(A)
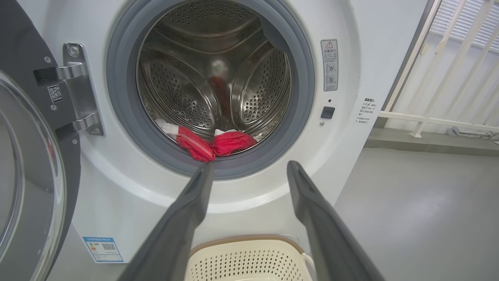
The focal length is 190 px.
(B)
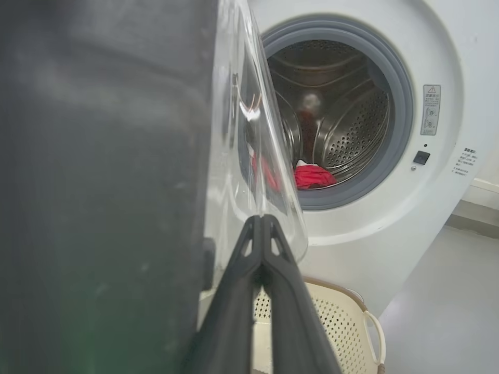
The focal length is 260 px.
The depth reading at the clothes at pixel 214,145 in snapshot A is 42cm.
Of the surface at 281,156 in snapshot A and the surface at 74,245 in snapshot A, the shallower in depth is the surface at 281,156 in snapshot A.
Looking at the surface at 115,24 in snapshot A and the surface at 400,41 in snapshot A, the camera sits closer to the surface at 115,24 in snapshot A.
